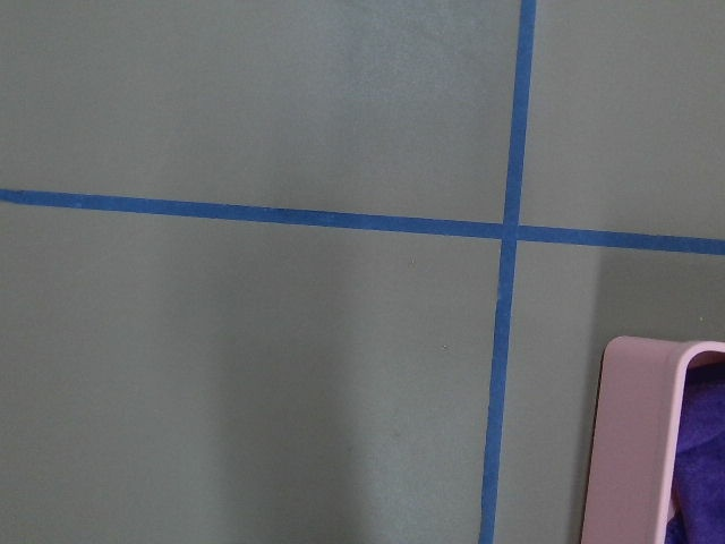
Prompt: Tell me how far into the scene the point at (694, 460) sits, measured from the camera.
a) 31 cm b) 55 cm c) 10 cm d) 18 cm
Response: a) 31 cm

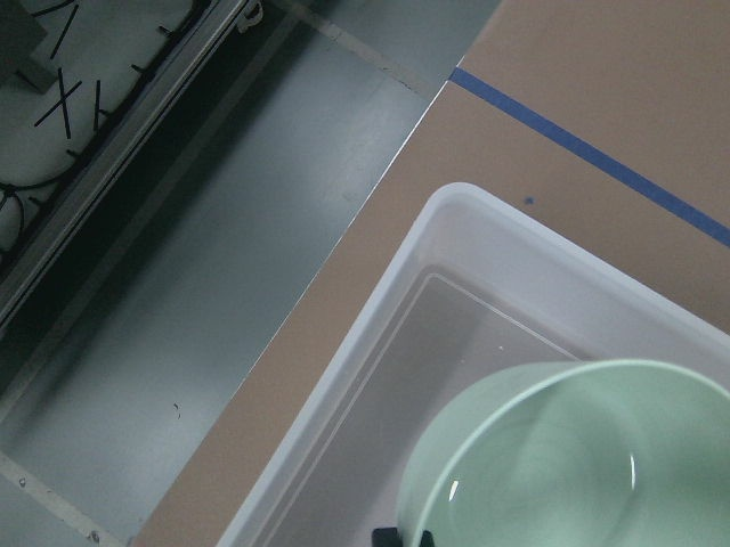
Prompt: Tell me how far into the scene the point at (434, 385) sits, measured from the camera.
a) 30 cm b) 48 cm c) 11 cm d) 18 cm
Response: a) 30 cm

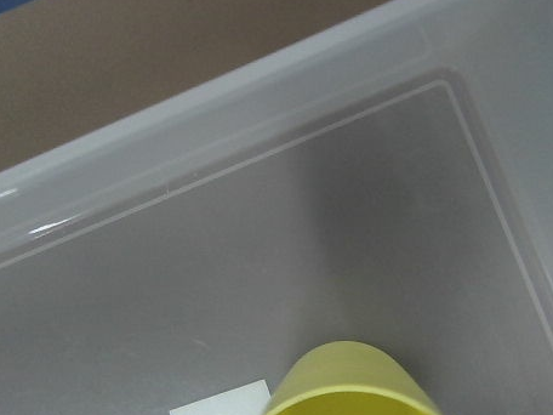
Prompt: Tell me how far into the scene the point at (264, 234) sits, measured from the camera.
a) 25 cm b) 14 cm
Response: a) 25 cm

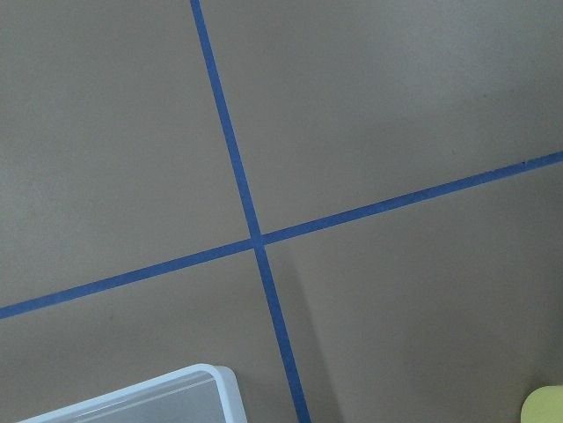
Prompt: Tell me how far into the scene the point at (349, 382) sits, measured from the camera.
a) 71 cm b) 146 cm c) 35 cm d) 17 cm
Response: c) 35 cm

